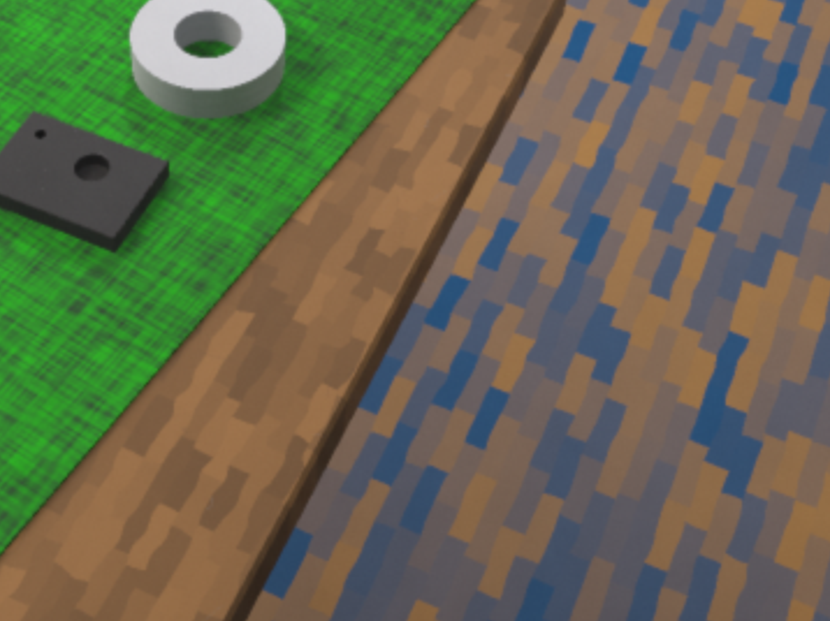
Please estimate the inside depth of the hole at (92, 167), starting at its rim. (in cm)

0.7

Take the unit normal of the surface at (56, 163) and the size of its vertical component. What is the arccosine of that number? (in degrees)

0

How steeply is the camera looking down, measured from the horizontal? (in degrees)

53

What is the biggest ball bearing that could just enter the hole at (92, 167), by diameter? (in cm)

1.6

